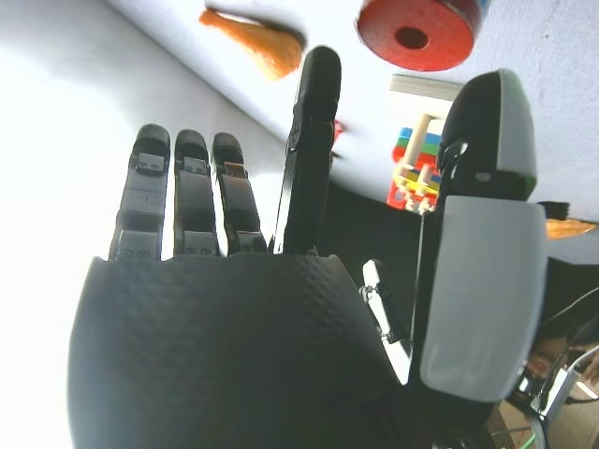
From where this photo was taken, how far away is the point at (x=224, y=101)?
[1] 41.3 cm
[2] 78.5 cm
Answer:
1
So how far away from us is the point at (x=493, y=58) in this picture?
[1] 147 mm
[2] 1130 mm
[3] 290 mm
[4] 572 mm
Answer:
1
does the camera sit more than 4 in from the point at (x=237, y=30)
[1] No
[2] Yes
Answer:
2
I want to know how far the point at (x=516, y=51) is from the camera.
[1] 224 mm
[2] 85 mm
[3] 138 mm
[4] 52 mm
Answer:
3
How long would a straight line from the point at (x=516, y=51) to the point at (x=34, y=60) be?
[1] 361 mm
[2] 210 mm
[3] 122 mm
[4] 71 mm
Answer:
1
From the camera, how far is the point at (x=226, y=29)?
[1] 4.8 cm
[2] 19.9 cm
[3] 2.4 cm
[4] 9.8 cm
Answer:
2
